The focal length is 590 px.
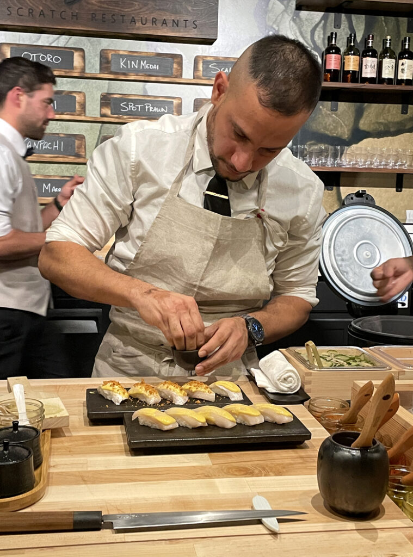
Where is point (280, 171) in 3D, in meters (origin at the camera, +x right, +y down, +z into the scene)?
(0.26, -0.38, 2.08)

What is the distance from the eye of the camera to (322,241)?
3.19 meters

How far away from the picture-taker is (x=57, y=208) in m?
3.61

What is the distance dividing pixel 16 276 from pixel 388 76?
3.03 meters

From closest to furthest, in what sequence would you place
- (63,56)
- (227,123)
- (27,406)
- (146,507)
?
(146,507), (27,406), (227,123), (63,56)

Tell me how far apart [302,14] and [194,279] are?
3284mm

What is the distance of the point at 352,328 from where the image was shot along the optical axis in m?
2.35

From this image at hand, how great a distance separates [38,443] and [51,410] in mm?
233

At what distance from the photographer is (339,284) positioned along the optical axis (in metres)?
3.03

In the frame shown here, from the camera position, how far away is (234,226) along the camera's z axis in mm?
1975

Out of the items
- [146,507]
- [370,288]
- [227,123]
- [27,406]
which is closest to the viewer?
[146,507]

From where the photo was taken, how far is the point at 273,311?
2080mm

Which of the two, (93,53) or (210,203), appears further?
(93,53)

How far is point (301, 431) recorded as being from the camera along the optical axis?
133 centimetres

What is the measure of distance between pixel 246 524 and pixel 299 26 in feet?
13.8

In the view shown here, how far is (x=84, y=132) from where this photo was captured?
4340 millimetres

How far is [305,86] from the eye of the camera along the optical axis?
5.45ft

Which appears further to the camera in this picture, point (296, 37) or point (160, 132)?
point (296, 37)

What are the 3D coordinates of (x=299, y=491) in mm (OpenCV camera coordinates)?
(177, 408, 1125)

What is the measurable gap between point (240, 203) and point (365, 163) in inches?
107

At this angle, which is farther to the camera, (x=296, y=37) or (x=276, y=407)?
(x=296, y=37)

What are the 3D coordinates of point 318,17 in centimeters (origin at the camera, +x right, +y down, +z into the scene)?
(85, -198, 446)

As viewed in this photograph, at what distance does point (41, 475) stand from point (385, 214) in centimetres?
274
